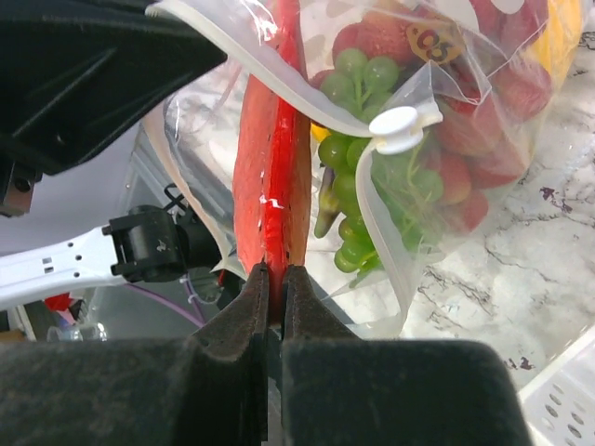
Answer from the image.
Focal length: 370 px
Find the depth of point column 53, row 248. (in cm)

Point column 53, row 248 sits about 39 centimeters away.

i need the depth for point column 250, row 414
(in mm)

Estimated at 67 millimeters.

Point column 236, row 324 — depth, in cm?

Estimated at 9 centimeters.

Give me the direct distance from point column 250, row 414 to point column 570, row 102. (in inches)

About 12 inches, straight-line.

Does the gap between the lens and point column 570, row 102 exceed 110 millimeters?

Yes.

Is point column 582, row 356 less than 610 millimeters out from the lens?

Yes.

